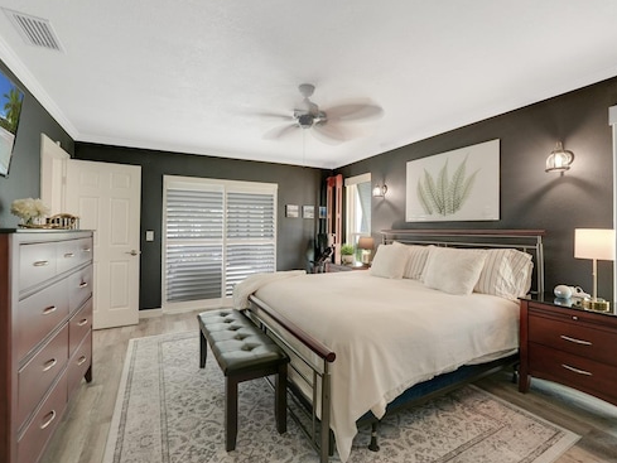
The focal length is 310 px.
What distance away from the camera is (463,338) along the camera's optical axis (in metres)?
2.16

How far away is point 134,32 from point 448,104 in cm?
288

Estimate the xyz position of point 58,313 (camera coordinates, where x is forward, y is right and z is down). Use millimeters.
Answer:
(1864, -1518, 505)

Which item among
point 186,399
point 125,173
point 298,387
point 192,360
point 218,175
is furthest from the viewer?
point 218,175

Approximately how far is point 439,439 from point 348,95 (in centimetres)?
292

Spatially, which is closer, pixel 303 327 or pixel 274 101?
pixel 303 327

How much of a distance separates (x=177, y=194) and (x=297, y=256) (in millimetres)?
2418

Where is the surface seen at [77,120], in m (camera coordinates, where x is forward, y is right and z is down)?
(3.84, -2.81, -1.34)

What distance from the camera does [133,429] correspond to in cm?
205

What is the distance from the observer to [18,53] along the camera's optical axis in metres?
2.43

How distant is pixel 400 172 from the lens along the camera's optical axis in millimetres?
4635

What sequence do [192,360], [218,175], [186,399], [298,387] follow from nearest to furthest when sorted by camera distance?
[298,387], [186,399], [192,360], [218,175]

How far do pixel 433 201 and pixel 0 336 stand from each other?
410 cm

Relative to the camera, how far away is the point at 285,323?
2.09m

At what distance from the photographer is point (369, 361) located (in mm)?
1709

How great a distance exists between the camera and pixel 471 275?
2800 millimetres

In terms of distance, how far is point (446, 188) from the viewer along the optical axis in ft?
12.7

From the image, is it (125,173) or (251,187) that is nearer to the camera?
(125,173)

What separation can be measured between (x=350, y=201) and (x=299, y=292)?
349 cm

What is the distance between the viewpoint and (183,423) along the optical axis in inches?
83.4

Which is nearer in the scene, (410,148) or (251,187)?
(410,148)

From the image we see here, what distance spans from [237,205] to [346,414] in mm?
4377

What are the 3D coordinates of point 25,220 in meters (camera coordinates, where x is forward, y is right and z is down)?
(2.18, -1.98, -0.07)
